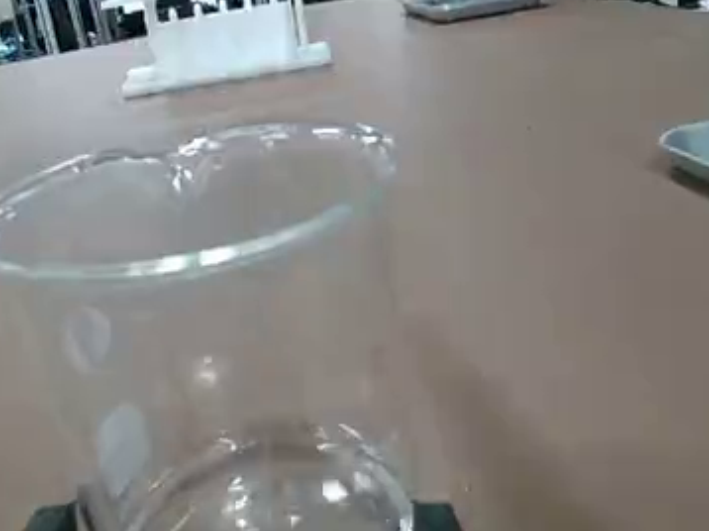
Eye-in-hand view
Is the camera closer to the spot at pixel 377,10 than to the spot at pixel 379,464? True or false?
false
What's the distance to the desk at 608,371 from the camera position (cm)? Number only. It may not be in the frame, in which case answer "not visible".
23.8
